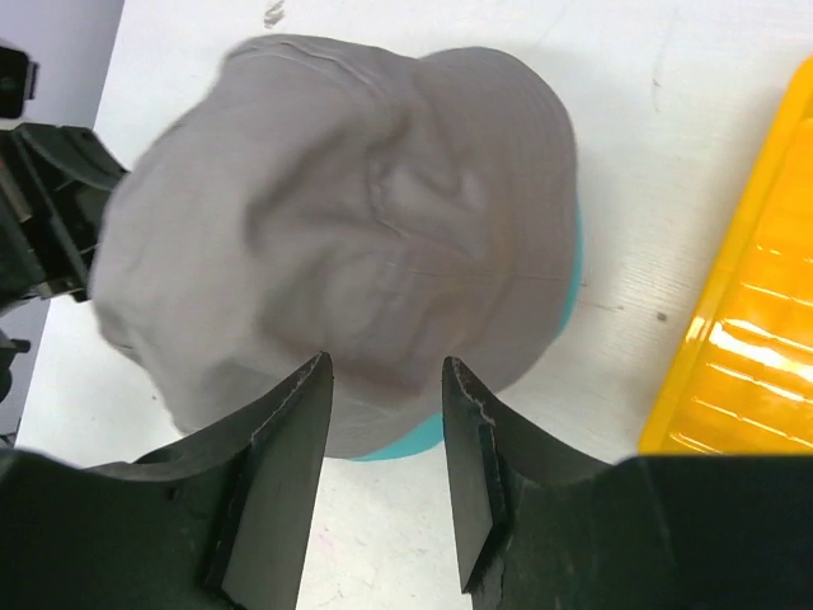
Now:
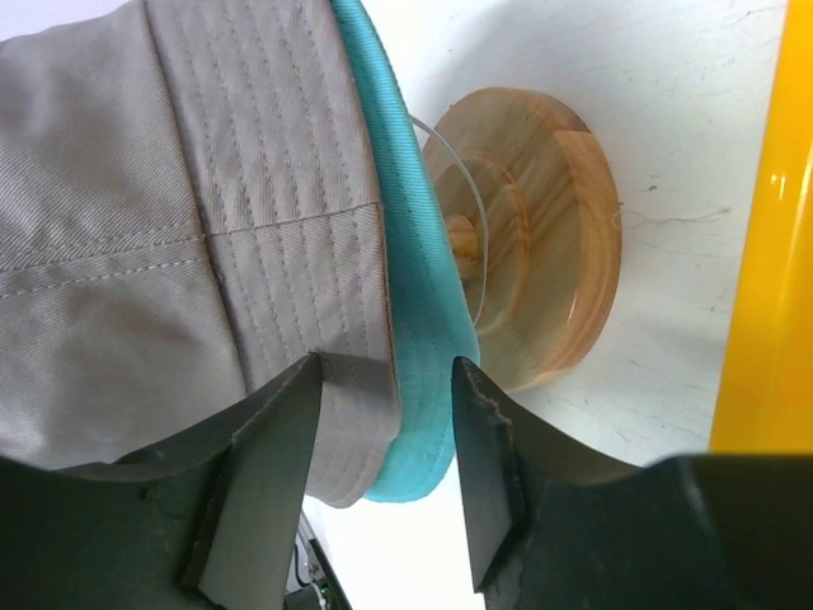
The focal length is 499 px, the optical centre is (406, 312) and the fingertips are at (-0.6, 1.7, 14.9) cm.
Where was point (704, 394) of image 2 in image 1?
[593, 397]
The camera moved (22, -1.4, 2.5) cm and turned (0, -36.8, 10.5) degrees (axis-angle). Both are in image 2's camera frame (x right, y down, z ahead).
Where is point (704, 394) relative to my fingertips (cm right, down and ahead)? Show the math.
In image 1: (593, 397)
Lens distortion: small
With the camera's turn undone = (593, 397) rotated by (0, 36.8, -10.5) degrees = (1213, 353)
Disparity in x = 1213 − 704 = 509 px
Pixels from centre = 1213 − 406 = 807 px
Depth = (focal length × move right − pixels from centre × move ahead) ÷ disparity = (499 × 22 − 807 × 2.5) ÷ 509 = (10978 − 2017.5) ÷ 509 = 8960.5 ÷ 509 = 17.6 cm
Right of the camera = (x − centre x) × depth ÷ focal length = (704 − 406) × 17.6 ÷ 499 = 10.5 cm
Down from the camera = (y − centre y) × depth ÷ focal length = (394 − 312) × 17.6 ÷ 499 = 2.9 cm
Offset = (right, down, depth) − fingertips = (10.5, 2.9, 17.6) − (-0.6, 1.7, 14.9) = (11.1, 1.2, 2.7) cm
Is that point where the fingertips would close? no
